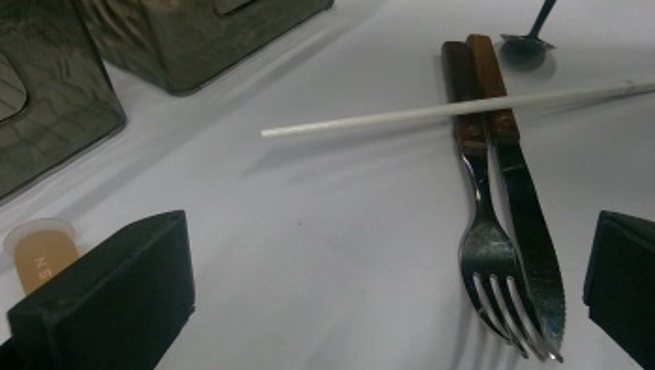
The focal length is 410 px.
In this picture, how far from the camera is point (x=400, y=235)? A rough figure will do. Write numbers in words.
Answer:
Seventeen centimetres
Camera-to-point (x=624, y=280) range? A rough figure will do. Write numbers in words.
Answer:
Seven centimetres
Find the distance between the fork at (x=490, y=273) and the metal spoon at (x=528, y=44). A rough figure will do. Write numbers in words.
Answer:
Seventeen centimetres
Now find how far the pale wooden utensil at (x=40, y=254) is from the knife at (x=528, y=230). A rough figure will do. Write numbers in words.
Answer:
Eighteen centimetres
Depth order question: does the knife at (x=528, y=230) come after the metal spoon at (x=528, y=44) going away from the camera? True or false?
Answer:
False
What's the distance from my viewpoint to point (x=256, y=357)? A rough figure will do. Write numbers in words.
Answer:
Fourteen centimetres
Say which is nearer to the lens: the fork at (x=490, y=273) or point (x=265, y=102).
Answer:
The fork at (x=490, y=273)
